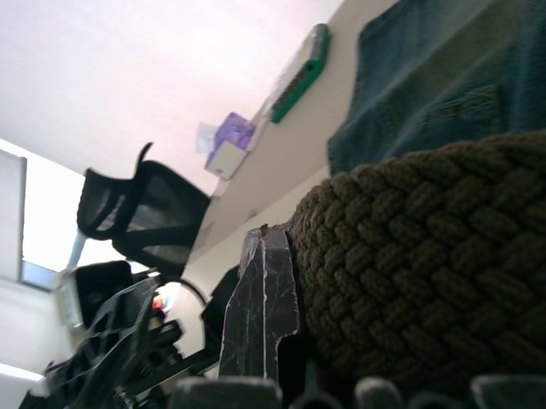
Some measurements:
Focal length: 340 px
<question>Using depth, how far is point x=399, y=281 from point x=241, y=175?</question>
<answer>~63.8 centimeters</answer>
<question>Using depth, how far is point x=81, y=222 from point x=339, y=323?</question>
<answer>~114.1 centimeters</answer>
<question>Using depth, how far is point x=279, y=285 from point x=322, y=343?</question>
<answer>~1.3 centimeters</answer>
<question>Depth of point x=279, y=285 from the viewer?</question>
<answer>~6.6 centimeters</answer>
<question>Which of these two is further from the camera: point x=81, y=222, point x=339, y=323?</question>
<answer>point x=81, y=222</answer>
<question>From this vantage point, how far off is point x=467, y=130?</question>
<answer>~17.1 centimeters</answer>
<question>Work out how far point x=322, y=343 is from the camera's viewpoint.</question>
<answer>~6.2 centimeters</answer>
